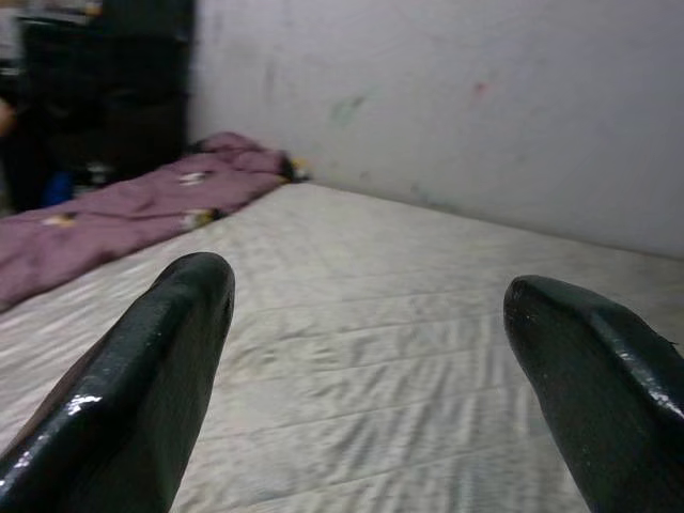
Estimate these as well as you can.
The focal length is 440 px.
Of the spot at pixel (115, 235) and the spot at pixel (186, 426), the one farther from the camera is the spot at pixel (115, 235).
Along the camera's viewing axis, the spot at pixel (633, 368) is 6.2 centimetres out.
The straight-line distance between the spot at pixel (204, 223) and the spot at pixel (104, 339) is 116.2 centimetres.
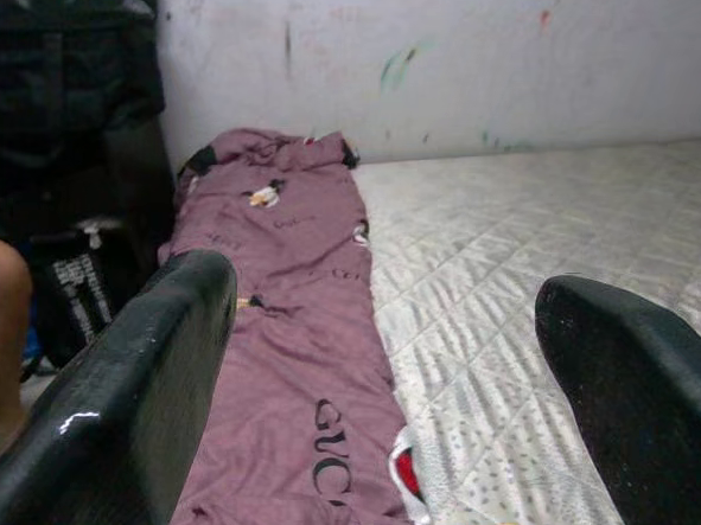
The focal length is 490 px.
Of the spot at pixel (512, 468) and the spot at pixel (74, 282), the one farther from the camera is the spot at pixel (74, 282).
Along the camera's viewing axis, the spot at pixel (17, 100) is 92.7 centimetres out.
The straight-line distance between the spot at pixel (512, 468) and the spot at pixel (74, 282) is 108.4 centimetres.
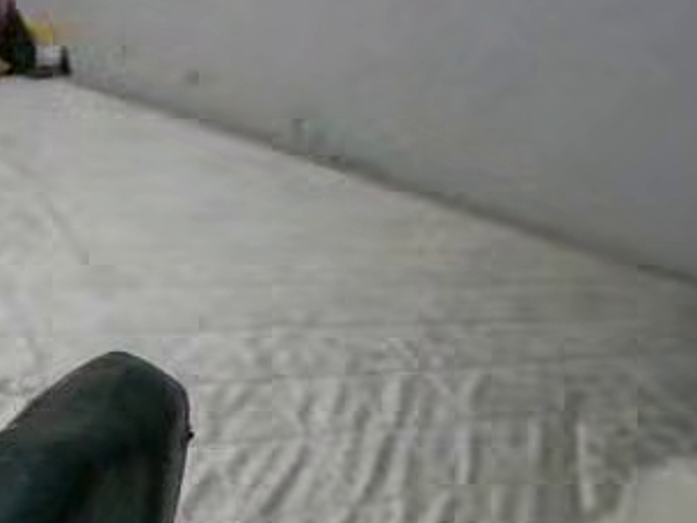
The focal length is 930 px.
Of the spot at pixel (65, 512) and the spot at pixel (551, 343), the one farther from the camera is the spot at pixel (551, 343).
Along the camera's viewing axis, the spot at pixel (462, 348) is 103.4 centimetres out.
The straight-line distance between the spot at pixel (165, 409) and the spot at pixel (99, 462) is 1.9 centimetres.
